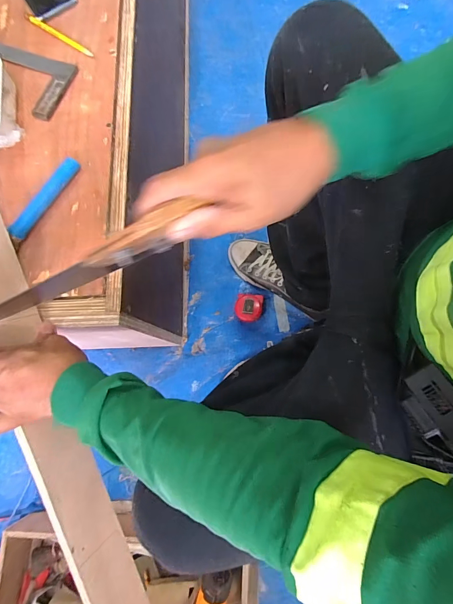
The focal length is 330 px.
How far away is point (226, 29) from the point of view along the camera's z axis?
3.070 ft

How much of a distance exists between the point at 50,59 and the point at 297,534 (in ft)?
2.33

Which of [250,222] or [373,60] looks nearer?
[250,222]

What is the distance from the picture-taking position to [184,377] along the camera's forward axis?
732mm

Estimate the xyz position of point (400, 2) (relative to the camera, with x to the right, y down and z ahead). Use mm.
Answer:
(485, -825, 883)

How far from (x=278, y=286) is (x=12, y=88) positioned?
558 mm

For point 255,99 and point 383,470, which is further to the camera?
point 255,99

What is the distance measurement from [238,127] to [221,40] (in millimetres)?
278

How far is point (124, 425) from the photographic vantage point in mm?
295

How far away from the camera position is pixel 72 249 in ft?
1.54

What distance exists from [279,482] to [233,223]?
0.20 metres

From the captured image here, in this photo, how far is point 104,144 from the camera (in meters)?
0.51

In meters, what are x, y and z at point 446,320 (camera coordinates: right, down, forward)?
(0.195, 0.017, 0.276)

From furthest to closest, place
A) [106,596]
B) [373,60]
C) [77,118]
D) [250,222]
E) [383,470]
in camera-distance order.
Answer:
[77,118] > [106,596] > [373,60] > [250,222] > [383,470]

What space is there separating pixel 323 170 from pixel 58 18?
0.58 metres

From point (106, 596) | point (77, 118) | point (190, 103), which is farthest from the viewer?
point (190, 103)

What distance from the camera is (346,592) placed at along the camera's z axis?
175mm

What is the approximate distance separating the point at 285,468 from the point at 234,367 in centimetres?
50.5

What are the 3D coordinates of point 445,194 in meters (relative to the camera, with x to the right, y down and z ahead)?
(0.263, -0.129, 0.376)

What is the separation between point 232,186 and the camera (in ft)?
0.83

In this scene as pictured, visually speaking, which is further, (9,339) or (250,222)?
(9,339)

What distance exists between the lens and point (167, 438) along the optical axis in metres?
0.27

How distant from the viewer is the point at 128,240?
281 mm
